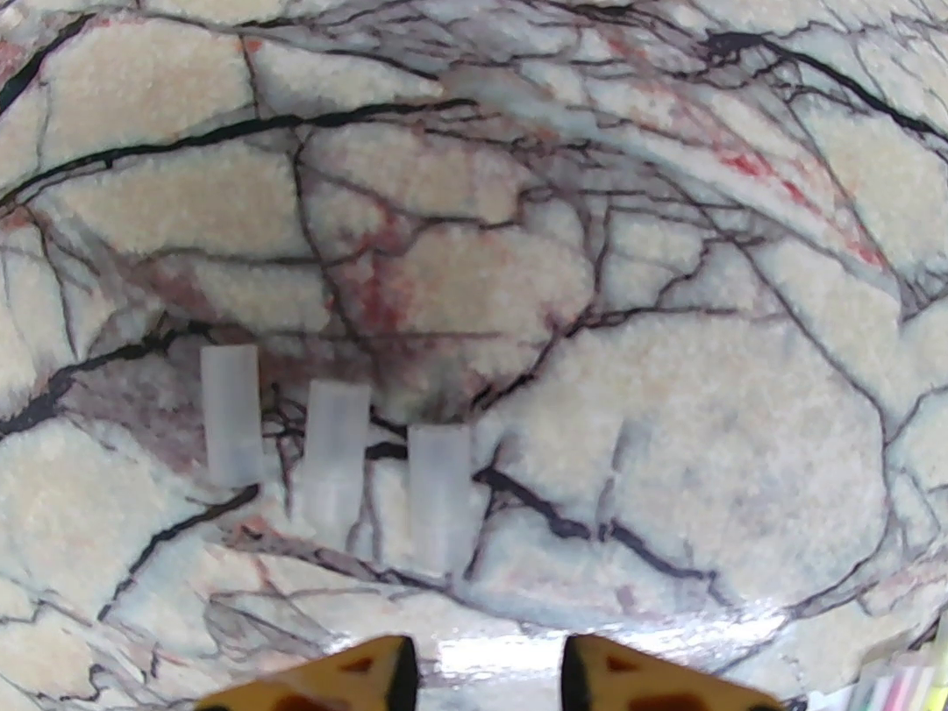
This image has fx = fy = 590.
Is the pen at [946, 636] on the left or right of the gripper as seen in the photo? Return JSON.
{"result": "right"}
Along the gripper's pointing direction, how far is the fingertip plane from the pen at [946, 636]? I need it in cm. Return JSON.
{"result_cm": 2.4}
Which side would I find the small white scrap at [229, 368] on relative to my fingers, left or right? Return JSON.
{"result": "left"}
What advance is still needed to bring the fingertips level with the small white scrap at [229, 368]? I need it in cm. Return JSON.
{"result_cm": 6.2}
